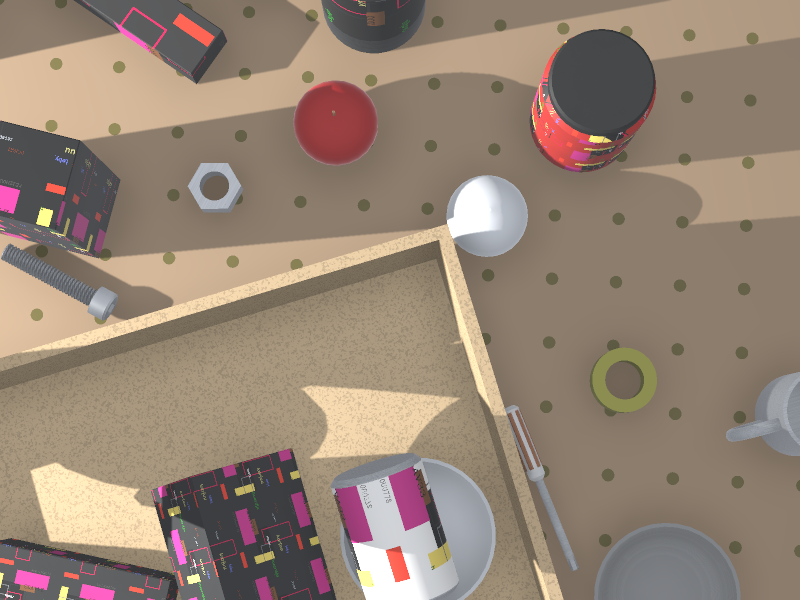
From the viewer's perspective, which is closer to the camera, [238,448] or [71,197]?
[71,197]

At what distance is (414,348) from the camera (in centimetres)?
133.8

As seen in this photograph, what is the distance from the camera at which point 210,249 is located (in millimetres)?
1350

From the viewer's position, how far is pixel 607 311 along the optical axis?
1343 mm

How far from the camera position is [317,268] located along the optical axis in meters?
1.227

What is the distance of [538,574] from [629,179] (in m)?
0.343

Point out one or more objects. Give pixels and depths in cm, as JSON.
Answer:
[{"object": "mug", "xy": [775, 416], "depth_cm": 126.0}]

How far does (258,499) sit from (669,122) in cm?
46.8

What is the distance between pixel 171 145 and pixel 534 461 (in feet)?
1.324

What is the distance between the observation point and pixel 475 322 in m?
1.222

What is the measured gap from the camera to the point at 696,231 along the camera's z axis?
135.0 centimetres

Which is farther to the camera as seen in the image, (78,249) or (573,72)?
(78,249)

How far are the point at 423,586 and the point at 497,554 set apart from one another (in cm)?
11.4

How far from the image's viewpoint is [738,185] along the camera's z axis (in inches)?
53.29

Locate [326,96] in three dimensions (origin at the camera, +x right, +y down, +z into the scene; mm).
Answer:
(-59, -165, 1300)

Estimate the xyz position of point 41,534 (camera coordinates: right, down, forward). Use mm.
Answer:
(-295, 193, 1324)

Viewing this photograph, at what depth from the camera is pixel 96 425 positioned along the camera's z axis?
133.2 centimetres
